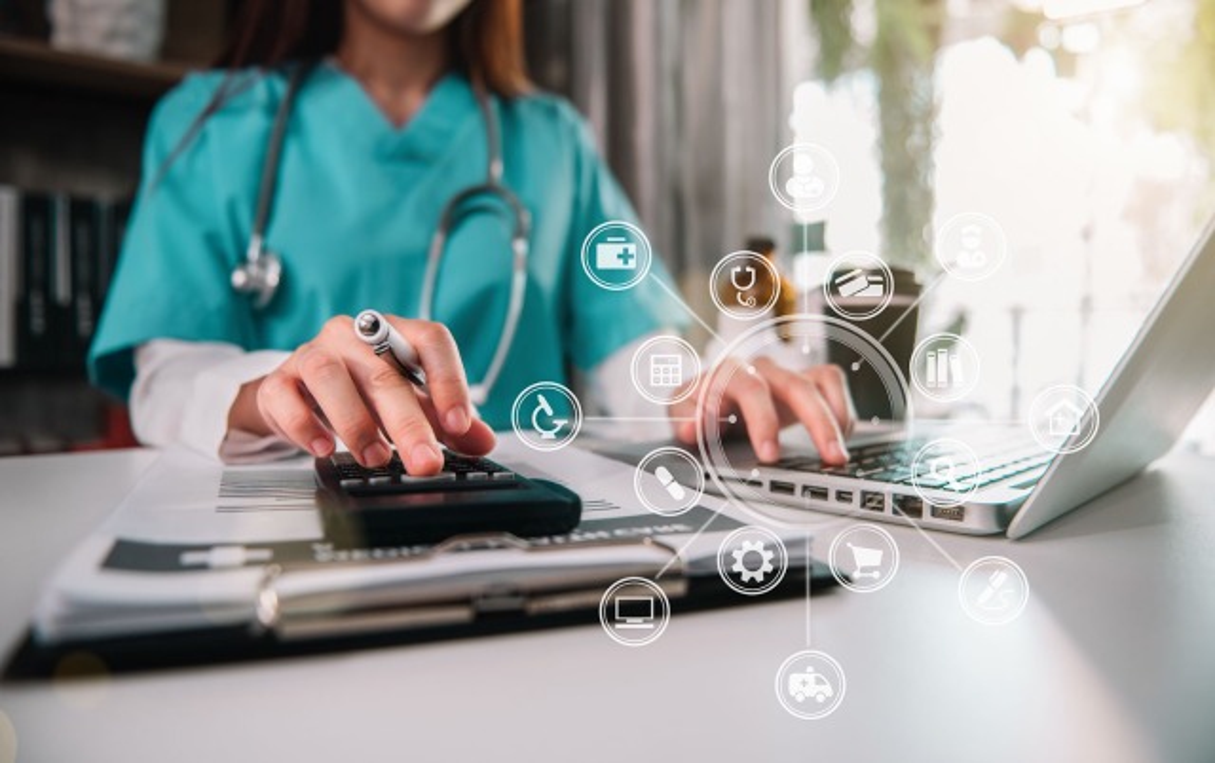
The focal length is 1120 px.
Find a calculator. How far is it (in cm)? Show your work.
Position in the image: (437, 502)
Edges: (319, 500), (581, 505)
Span in pixels = √((581 - 319)² + (505 - 500)²) = 262 px
Real span ≈ 10.9 cm
Distance from the camera = focal length · real span / span in pixels = 1120 · 10.9 / 262 = 46.6 cm
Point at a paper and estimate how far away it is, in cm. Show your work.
Position in the image: (280, 522)
Edges: (57, 574), (718, 500)
Span in pixels = √((718 - 57)² + (574 - 500)²) = 665 px
Real span ≈ 26.3 cm
Distance from the camera = focal length · real span / span in pixels = 1120 · 26.3 / 665 = 44.3 cm
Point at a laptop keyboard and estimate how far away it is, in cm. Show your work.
Position in the image: (904, 454)
Edges: (771, 465), (1048, 462)
Span in pixels = √((1048 - 771)² + (465 - 462)²) = 277 px
Real span ≈ 14.5 cm
Distance from the camera = focal length · real span / span in pixels = 1120 · 14.5 / 277 = 58.6 cm
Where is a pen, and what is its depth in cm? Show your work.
Position in the image: (390, 346)
Edges: (359, 314), (424, 388)
Span in pixels = √((424 - 359)² + (388 - 314)²) = 98 px
Real span ≈ 4.7 cm
Distance from the camera = focal length · real span / span in pixels = 1120 · 4.7 / 98 = 53.7 cm
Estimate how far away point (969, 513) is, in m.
0.538
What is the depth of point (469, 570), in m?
0.410
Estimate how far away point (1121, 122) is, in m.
0.634
